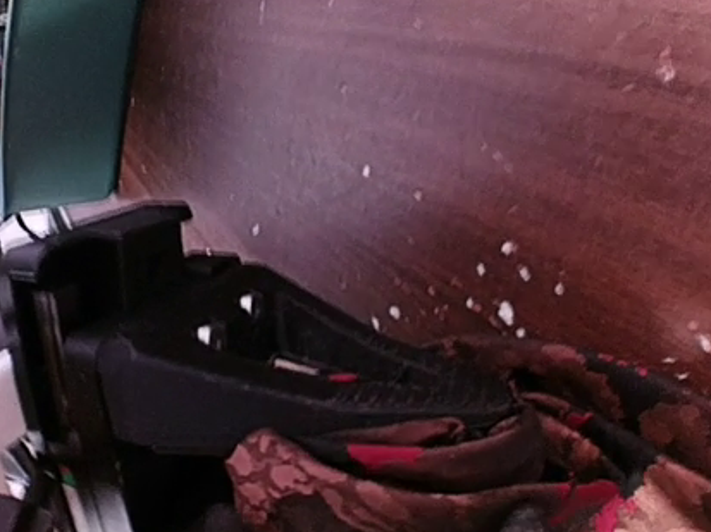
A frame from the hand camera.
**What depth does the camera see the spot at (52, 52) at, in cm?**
Estimated at 29.7 centimeters.

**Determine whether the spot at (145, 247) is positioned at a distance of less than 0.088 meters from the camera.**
No.

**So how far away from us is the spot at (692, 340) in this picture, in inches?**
Around 3.9 inches.

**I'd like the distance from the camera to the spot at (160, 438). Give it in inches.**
It's 4.1 inches away.

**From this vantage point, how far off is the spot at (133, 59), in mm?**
The depth is 335 millimeters.

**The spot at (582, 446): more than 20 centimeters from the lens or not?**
No.

